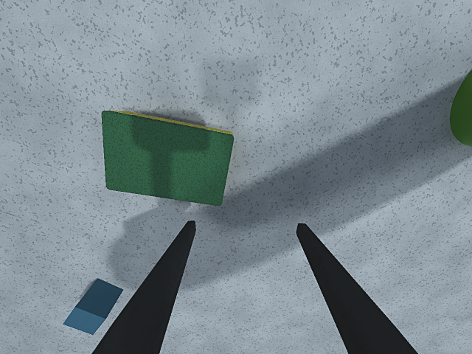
<question>How far do the arm's fingertips sit from the block seen at (94,307)?
Options: 0.40 metres | 0.11 metres | 0.21 metres</question>
<answer>0.21 metres</answer>
<question>How far across, left or right, is the sponge seen at (165,157) from the jaws?
Options: 0.06 metres left | 0.06 metres right</question>
<answer>0.06 metres left</answer>
<question>What translation, sideways and vertical only, points the jaws at the point at (228,271)?
Options: 0.02 metres left and 0.11 metres down | 0.02 metres left and 0.11 metres up</question>
<answer>0.02 metres left and 0.11 metres down</answer>
<question>What horizontal-and-vertical displacement aligns the gripper with the point at (217,101)?
Options: 0.02 metres left and 0.08 metres down | 0.02 metres right and 0.08 metres up | 0.02 metres left and 0.08 metres up | 0.02 metres right and 0.08 metres down</question>
<answer>0.02 metres left and 0.08 metres up</answer>
<question>What is the Euclidean distance from the gripper fingertips to the point at (303,213)?
Options: 0.09 metres | 0.18 metres</question>
<answer>0.09 metres</answer>
<question>After going 0.03 metres forward, am I still short of the point at (217,101)?
Options: No | Yes</question>
<answer>Yes</answer>
<question>how far till the fingertips are even with the point at (228,271)
Options: 0.09 metres | 0.05 metres</question>
<answer>0.05 metres</answer>
